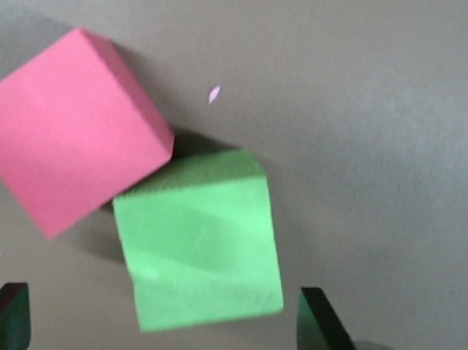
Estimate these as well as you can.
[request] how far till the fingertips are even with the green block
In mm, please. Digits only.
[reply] 18
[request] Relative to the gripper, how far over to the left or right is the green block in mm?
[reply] right: 13
